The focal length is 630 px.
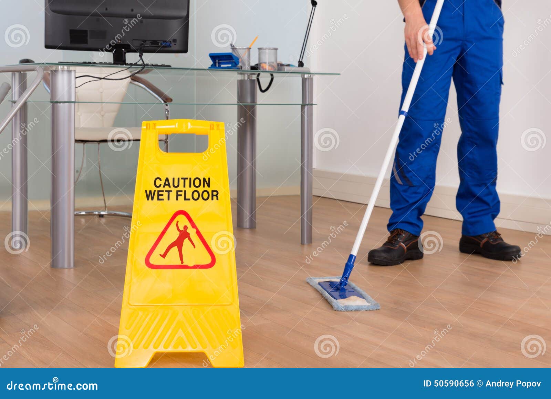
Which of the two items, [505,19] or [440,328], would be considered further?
[505,19]

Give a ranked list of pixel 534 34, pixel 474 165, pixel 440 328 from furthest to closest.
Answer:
pixel 534 34 → pixel 474 165 → pixel 440 328

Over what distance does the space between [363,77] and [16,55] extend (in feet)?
7.03

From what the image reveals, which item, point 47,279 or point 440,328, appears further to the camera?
point 47,279

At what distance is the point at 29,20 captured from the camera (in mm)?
3656

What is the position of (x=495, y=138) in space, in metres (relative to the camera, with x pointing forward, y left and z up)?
(2.52, -0.87, 0.24)

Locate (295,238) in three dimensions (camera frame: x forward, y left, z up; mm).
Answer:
(2922, -94, -180)

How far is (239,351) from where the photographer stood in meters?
1.40

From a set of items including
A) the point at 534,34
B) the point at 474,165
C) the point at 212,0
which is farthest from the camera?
the point at 212,0

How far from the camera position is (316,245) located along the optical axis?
275cm

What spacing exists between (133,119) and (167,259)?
8.85 ft

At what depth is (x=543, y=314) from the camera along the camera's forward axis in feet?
5.96

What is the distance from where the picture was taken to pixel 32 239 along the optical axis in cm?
283

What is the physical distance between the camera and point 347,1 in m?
4.29

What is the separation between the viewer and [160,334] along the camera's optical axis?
141 centimetres

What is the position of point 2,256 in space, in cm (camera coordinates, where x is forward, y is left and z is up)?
(247, 106, -22)

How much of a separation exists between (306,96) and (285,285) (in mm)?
958

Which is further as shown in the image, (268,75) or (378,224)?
(378,224)

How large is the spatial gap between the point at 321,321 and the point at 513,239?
5.23 feet

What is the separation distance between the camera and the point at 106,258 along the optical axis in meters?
2.46

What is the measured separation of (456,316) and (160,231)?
0.88 meters

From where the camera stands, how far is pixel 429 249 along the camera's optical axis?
268cm

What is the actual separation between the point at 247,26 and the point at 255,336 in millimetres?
3169
